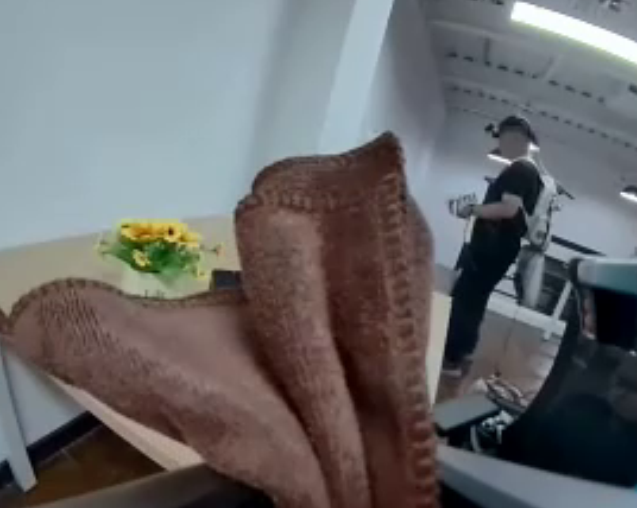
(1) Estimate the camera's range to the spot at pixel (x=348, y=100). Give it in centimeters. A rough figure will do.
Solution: approx. 162 cm
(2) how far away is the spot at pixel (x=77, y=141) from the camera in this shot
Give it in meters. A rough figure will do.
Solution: approx. 0.77 m
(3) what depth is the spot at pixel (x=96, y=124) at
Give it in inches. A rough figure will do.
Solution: approx. 32 in
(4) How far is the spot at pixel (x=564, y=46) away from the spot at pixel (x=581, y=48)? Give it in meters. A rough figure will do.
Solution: approx. 0.17 m
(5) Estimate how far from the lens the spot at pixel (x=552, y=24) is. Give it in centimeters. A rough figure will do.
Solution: approx. 167 cm
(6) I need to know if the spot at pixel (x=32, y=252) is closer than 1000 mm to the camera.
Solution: yes
